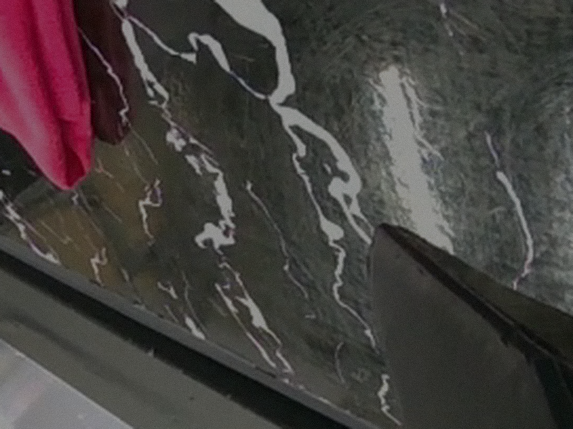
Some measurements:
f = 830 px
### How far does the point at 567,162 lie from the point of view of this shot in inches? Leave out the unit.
6.3

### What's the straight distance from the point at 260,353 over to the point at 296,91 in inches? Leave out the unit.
6.0

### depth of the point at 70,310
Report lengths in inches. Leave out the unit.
17.5

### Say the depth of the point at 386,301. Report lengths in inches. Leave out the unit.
5.8

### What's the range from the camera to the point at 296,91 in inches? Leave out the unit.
7.5

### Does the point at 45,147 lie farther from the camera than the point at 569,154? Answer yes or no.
Yes

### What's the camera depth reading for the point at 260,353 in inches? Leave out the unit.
12.6

